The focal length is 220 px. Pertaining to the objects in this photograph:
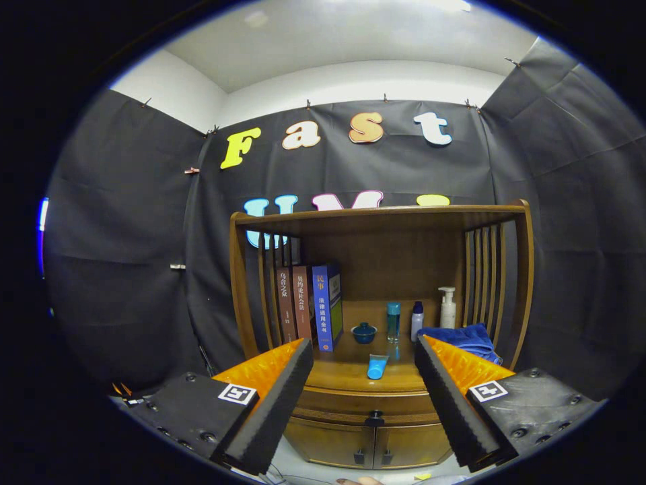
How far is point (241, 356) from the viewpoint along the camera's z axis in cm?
113.8

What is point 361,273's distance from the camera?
2.277 feet

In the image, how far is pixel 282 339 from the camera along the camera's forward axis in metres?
0.54

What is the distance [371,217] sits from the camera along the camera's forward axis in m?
0.39

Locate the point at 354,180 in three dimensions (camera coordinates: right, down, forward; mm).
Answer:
(152, -364, 1071)

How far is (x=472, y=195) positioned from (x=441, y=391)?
115.9cm

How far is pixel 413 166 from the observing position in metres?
1.01

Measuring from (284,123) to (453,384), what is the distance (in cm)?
154.7

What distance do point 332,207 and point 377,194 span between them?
0.23 metres

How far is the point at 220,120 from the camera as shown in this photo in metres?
1.41

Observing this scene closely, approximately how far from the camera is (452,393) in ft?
0.19

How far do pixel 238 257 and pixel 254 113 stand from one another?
59.77 inches

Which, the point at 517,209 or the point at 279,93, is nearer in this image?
the point at 517,209

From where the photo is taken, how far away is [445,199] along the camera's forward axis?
37.42 inches

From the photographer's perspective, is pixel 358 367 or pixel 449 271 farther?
pixel 449 271

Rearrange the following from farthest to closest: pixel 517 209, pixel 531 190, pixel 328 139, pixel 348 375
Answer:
pixel 328 139
pixel 531 190
pixel 348 375
pixel 517 209

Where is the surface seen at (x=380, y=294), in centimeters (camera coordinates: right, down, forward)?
(18.0, 19.2, 66.9)
